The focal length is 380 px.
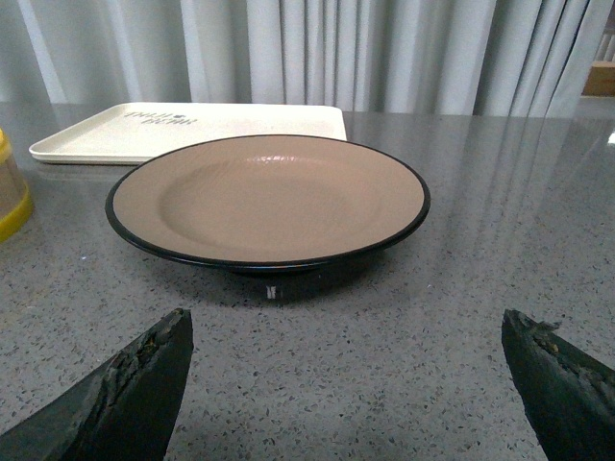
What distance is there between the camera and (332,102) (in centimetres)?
68.7

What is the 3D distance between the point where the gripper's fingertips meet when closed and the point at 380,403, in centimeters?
9.9

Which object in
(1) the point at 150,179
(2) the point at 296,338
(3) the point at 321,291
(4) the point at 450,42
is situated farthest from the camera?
(4) the point at 450,42

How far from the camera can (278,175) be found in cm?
35.2

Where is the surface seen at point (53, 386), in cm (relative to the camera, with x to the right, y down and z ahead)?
(-12.4, 7.4, 18.5)

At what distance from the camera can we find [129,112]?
2.101 feet

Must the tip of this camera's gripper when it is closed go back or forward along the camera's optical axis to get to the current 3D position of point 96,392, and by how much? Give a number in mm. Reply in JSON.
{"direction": "back", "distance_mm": 31}

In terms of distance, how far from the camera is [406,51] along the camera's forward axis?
0.622m

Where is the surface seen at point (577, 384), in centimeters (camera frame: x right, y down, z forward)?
(5.2, 2.9, 7.3)

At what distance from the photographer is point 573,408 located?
0.245 ft

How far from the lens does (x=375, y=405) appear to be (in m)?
0.177

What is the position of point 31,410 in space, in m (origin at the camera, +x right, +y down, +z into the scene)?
(-0.127, 0.081, 0.174)

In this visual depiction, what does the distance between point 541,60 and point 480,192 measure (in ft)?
1.206

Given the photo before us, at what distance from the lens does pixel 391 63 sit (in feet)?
2.123

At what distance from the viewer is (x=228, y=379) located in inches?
7.41

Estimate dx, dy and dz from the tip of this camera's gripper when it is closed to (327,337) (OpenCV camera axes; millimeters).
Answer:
(3, 35, 113)

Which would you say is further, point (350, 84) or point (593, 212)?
point (350, 84)

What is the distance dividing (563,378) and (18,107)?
89.0 centimetres

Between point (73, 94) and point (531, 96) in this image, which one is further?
point (73, 94)

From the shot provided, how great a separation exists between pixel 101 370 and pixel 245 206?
24.3cm

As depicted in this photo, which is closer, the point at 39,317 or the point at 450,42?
the point at 39,317

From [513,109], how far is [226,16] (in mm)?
514

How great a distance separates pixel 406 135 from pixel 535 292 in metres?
0.360

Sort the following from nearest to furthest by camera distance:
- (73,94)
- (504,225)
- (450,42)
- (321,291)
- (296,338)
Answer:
(296,338), (321,291), (504,225), (450,42), (73,94)

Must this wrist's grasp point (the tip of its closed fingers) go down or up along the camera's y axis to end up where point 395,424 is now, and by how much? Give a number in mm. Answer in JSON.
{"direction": "down", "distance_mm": 62}

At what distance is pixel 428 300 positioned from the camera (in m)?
0.242

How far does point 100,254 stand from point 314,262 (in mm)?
179
